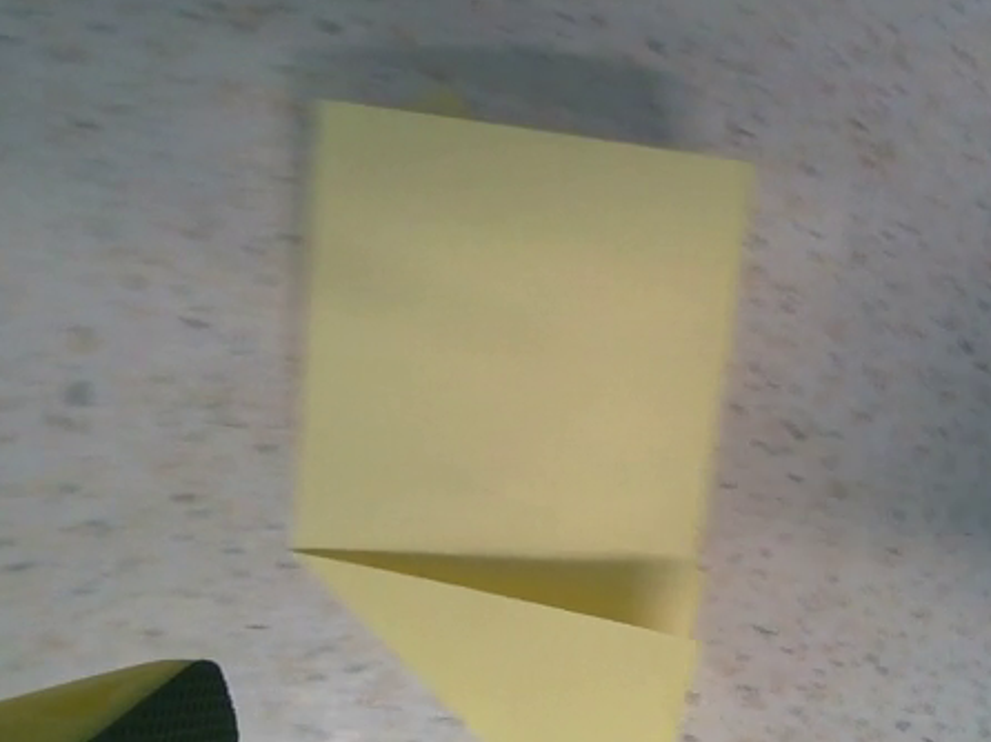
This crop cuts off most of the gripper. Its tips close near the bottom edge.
- Would the hand remain short of the paper at (521, 289) following a 70 millimetres forward move along its axis?
(A) No
(B) Yes
- B
- Could you tell me how far to the left or right the paper at (521, 289) is from the fingers?
(A) 23 millimetres to the left
(B) 23 millimetres to the right
- A
